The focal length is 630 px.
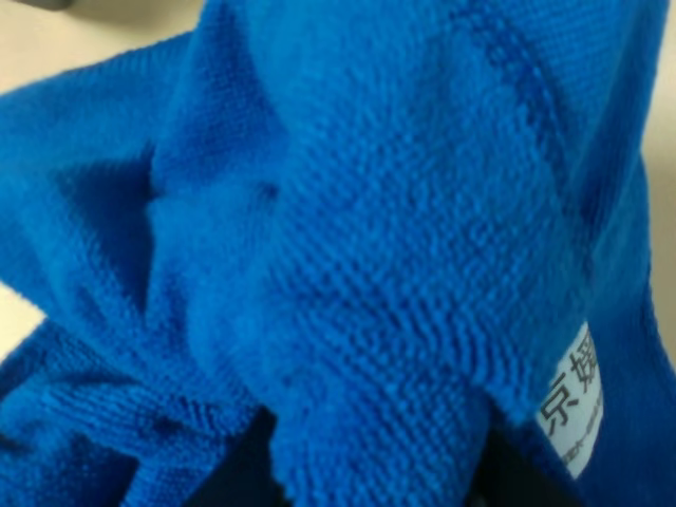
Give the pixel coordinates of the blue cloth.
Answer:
(349, 243)

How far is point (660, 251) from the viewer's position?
0.993 ft

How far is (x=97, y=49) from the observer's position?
32.9 cm

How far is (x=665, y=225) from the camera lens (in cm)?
30.0

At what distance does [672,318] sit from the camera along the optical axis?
0.307 m

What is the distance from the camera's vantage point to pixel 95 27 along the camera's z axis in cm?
32.8

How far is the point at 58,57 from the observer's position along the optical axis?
1.094ft
